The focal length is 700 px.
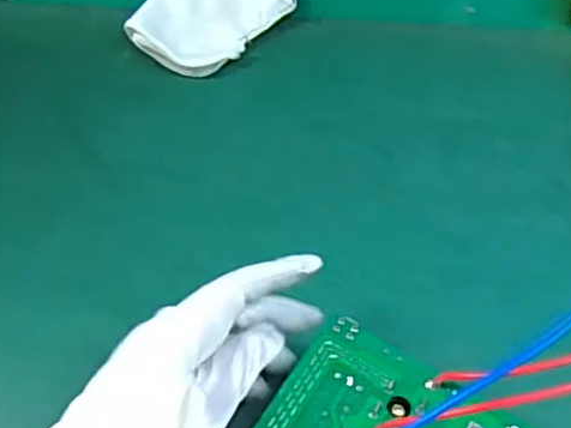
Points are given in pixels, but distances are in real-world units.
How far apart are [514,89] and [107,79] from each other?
0.30 m

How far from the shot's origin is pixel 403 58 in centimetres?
53.5

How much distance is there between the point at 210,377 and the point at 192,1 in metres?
0.33

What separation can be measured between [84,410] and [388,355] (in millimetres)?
152

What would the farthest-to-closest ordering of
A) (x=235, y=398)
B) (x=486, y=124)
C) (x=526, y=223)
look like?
(x=486, y=124) → (x=526, y=223) → (x=235, y=398)

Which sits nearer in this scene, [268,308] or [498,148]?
[268,308]

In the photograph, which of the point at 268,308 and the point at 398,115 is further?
the point at 398,115

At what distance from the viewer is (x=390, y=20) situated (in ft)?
1.83

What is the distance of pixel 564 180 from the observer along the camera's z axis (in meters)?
0.48

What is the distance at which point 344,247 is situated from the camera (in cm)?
45.3

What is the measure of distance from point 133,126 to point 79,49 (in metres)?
0.09

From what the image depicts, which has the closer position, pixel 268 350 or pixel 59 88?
pixel 268 350

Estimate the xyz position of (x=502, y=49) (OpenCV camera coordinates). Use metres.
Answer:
(0.165, -0.125, 0.543)

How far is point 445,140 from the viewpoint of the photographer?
50.0 centimetres

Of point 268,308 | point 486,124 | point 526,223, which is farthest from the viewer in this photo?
point 486,124

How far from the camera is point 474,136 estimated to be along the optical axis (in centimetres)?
50.1

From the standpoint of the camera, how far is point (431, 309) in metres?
0.42

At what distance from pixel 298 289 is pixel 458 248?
0.11 m

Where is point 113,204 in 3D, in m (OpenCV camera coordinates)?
(-0.115, -0.006, 0.463)

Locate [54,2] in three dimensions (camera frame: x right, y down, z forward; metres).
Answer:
(-0.184, -0.167, 0.561)

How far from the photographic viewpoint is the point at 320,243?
45.3 cm

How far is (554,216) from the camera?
0.46 m

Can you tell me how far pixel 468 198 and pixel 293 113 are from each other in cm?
13.7
